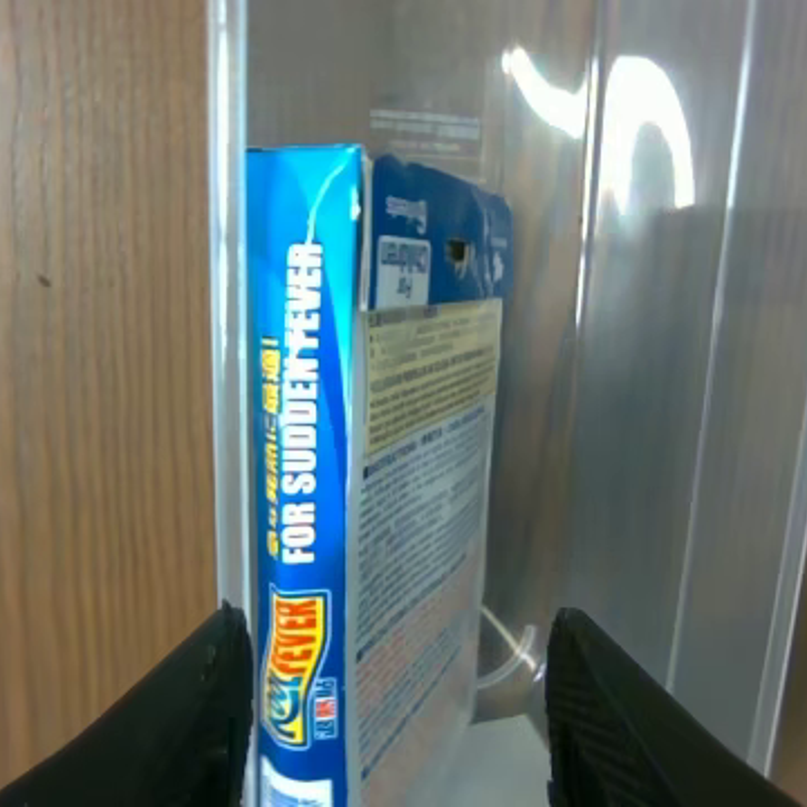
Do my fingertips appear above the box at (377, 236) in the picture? No.
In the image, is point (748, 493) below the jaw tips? No.
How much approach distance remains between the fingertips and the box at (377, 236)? 0.061 meters.
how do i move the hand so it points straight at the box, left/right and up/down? 0.004 meters left; 0.043 meters up.
